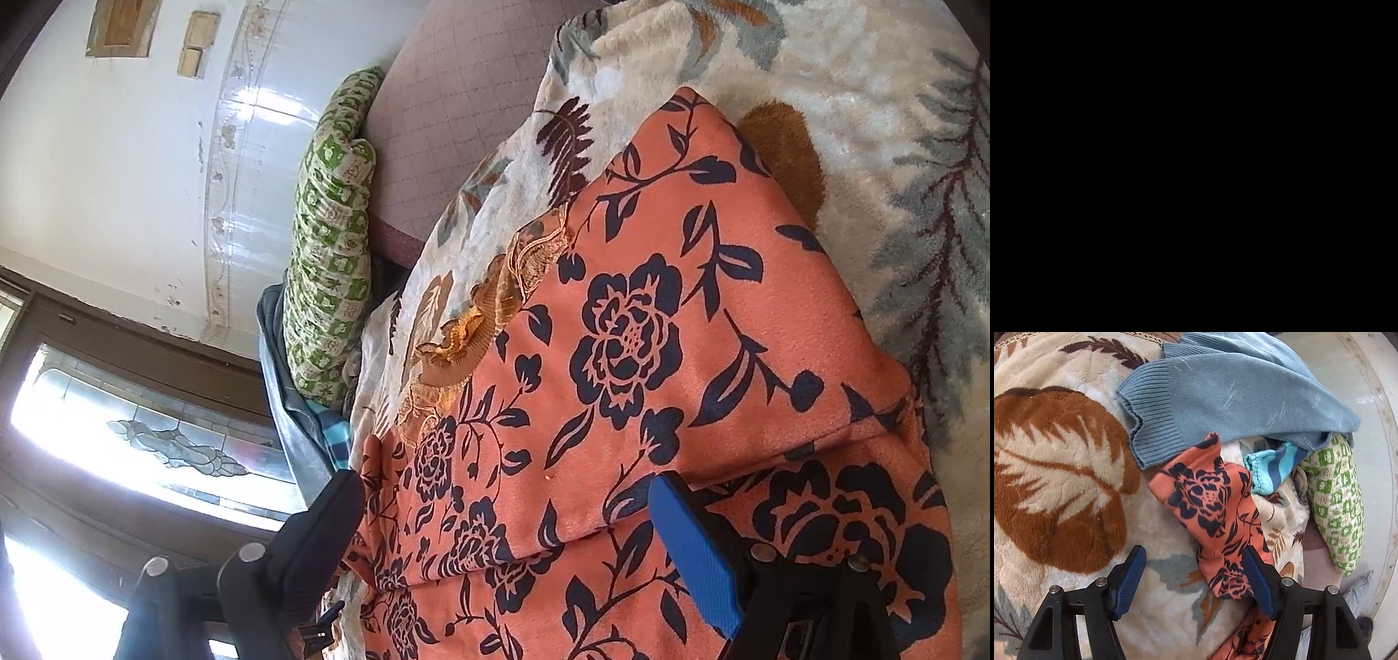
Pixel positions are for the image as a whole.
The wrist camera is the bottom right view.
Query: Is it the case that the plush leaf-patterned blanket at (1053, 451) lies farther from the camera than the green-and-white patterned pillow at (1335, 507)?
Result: Nope
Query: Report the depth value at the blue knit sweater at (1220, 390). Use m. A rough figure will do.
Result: Approx. 0.18 m
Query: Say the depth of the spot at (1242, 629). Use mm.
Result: Approx. 193 mm
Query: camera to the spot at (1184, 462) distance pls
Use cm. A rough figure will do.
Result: Approx. 13 cm
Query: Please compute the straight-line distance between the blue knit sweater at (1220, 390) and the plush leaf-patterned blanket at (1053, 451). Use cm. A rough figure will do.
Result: Approx. 19 cm
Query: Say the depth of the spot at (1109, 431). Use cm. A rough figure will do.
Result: Approx. 9 cm
